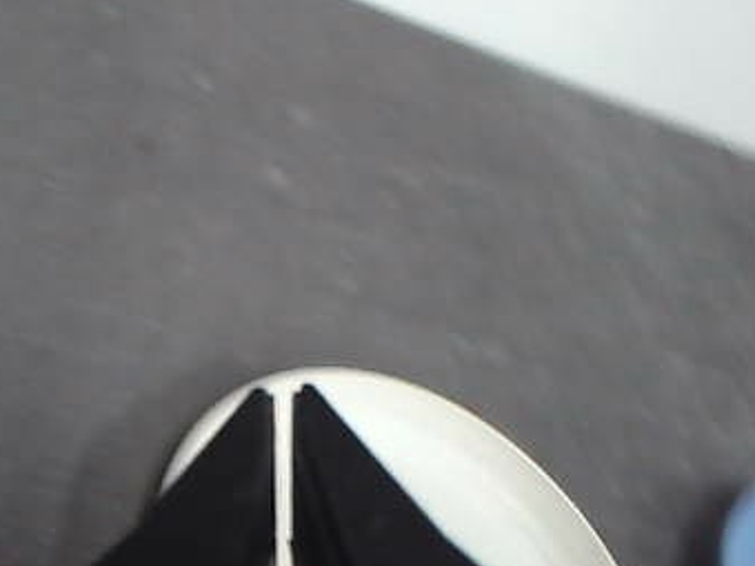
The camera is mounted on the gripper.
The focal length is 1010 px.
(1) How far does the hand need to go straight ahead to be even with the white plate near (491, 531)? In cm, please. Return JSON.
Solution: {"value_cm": 23.7}
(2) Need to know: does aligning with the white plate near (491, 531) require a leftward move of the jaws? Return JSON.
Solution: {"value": false}
